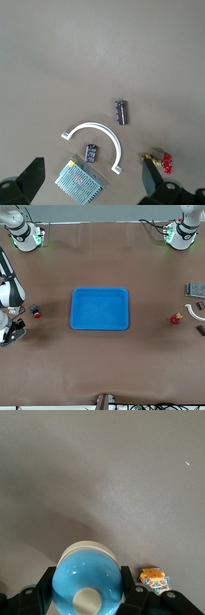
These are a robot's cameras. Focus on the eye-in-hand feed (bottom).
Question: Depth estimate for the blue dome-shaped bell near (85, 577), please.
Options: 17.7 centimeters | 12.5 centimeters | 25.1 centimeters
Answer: 12.5 centimeters

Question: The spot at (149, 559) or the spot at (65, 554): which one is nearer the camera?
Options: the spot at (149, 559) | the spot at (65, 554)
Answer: the spot at (65, 554)

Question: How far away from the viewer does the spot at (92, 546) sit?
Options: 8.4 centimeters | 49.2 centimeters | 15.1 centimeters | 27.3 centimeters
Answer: 15.1 centimeters

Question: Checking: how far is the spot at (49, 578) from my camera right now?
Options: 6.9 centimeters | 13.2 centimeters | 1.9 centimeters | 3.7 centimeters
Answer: 13.2 centimeters

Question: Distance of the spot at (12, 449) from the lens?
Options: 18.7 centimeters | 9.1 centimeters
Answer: 18.7 centimeters

